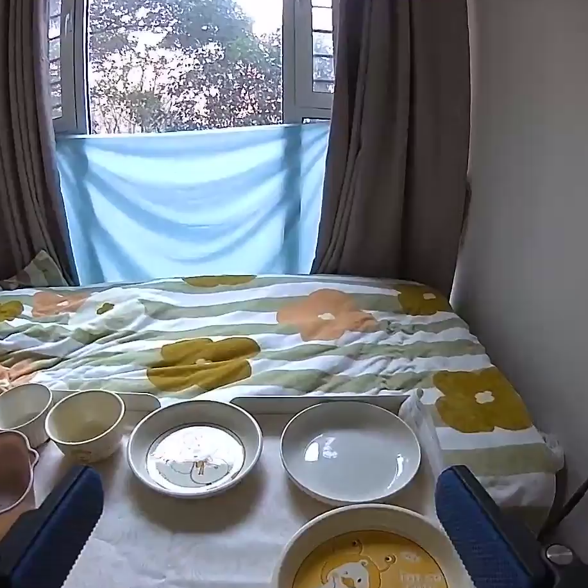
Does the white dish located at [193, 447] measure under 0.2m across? Yes.
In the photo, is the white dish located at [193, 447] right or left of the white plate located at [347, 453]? Left.
